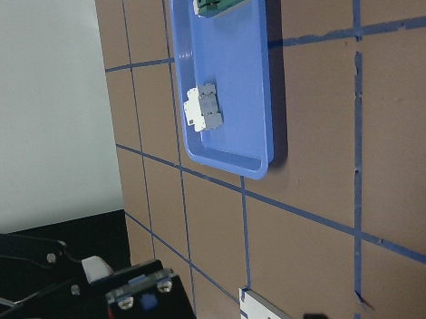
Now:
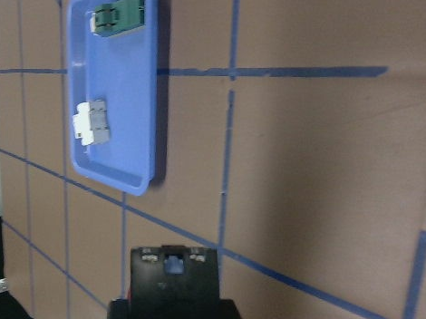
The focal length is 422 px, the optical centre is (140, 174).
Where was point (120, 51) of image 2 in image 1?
[226, 29]
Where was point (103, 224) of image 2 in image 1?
[223, 211]
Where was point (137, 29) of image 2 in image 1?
[243, 3]
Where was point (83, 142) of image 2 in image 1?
[196, 129]
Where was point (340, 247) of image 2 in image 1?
out of view
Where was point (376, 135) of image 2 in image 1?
out of view
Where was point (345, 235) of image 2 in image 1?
out of view
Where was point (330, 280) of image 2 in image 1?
out of view
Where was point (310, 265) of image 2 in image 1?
out of view
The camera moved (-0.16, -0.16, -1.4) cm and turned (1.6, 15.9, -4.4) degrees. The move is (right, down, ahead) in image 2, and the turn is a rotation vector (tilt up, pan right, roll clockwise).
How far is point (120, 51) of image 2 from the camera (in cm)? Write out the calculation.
Match in image 1: (226, 29)
Lens distortion: small
With the camera's turn undone = (226, 29) rotated by (-1.6, -15.9, 4.4) degrees = (118, 47)
Shift in y = 47 - 51 = -4 px, too small to triangulate
Depth ≈ 66.9 cm
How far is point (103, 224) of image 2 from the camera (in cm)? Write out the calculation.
Match in image 1: (223, 211)
Lens distortion: small
With the camera's turn undone = (223, 211) rotated by (-1.6, -15.9, 4.4) degrees = (101, 224)
Shift in x = 101 - 103 = -2 px, too small to triangulate
Depth ≈ 77.5 cm
